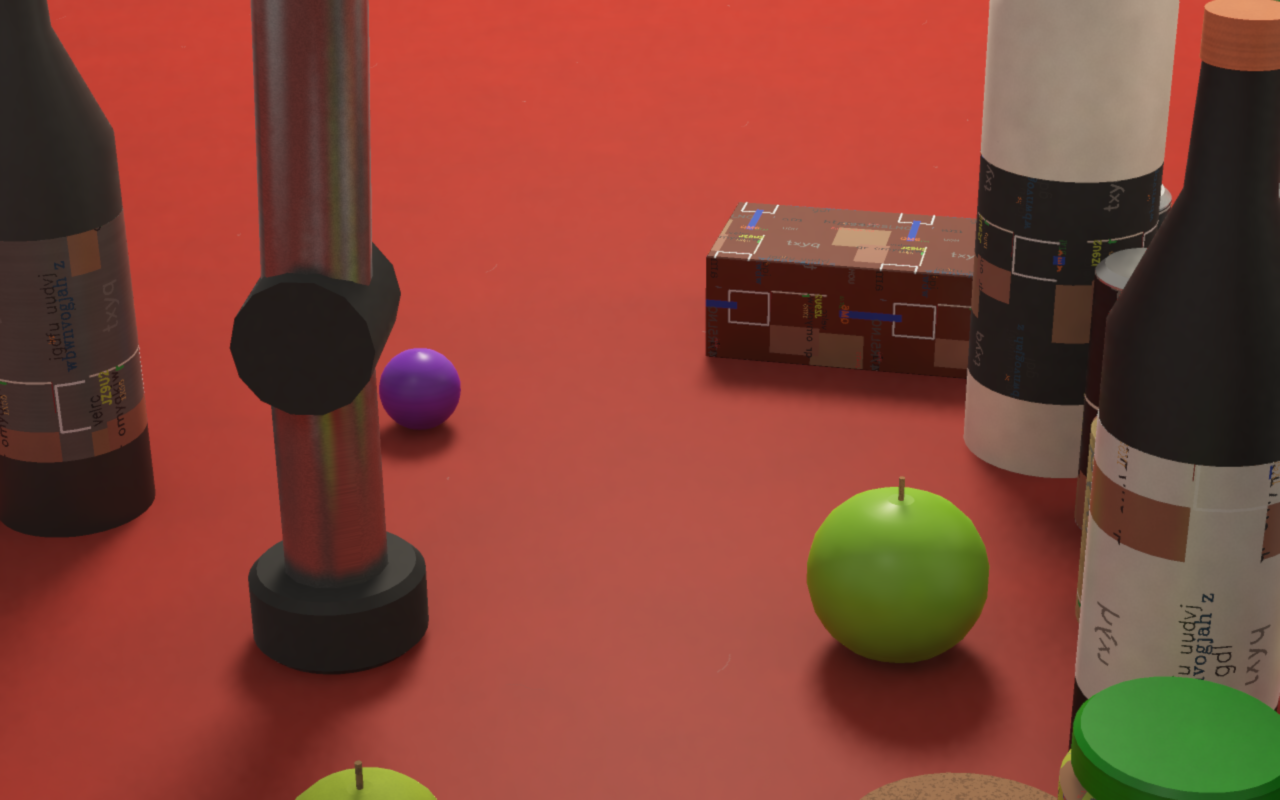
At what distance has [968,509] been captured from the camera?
1034 mm

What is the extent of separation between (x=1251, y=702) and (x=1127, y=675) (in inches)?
5.09

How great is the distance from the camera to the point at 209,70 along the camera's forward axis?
176.4 cm

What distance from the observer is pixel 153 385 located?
46.37 inches

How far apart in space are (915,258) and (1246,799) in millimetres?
597

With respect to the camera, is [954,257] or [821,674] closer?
[821,674]

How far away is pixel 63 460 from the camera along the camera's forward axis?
0.999m

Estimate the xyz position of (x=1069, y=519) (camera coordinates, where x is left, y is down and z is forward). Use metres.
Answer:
(-0.206, 0.057, 1.023)

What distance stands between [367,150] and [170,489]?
29.5 centimetres

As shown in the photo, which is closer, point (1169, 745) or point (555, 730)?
point (1169, 745)

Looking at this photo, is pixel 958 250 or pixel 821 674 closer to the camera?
pixel 821 674

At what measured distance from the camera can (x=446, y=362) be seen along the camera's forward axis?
1110 millimetres

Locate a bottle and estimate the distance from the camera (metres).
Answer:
(1197, 403), 0.729 metres

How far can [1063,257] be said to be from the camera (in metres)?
1.016

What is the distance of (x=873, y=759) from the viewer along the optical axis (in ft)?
2.755

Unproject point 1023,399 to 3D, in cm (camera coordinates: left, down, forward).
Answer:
(-19.0, 0.0, 105.3)

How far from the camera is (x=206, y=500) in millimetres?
1050

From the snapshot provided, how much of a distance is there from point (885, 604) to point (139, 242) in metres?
0.698
